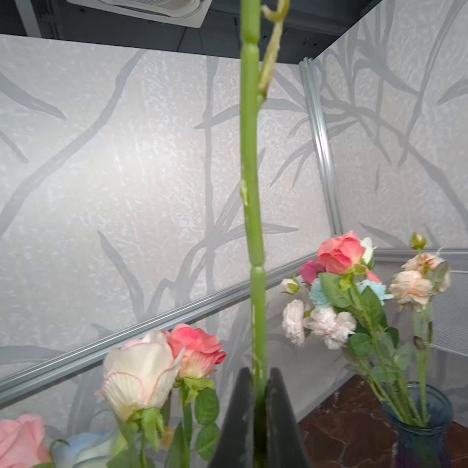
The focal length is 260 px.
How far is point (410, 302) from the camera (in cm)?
47.7
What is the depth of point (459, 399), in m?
0.675
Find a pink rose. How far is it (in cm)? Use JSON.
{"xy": [205, 355], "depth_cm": 29.4}
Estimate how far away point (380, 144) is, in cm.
69.7
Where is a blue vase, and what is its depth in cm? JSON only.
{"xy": [421, 449], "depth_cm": 39.6}
